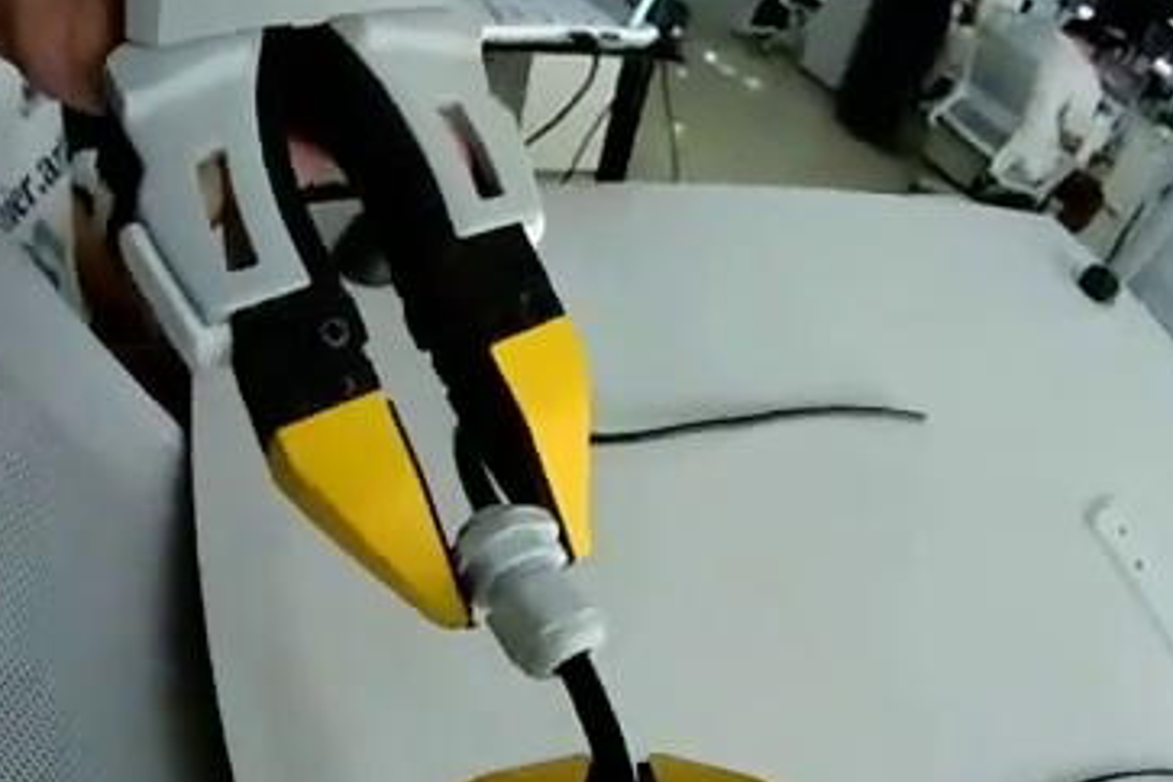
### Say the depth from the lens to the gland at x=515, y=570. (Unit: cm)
12 cm

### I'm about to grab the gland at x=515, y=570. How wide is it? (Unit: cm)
2 cm

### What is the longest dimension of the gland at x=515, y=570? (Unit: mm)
31 mm

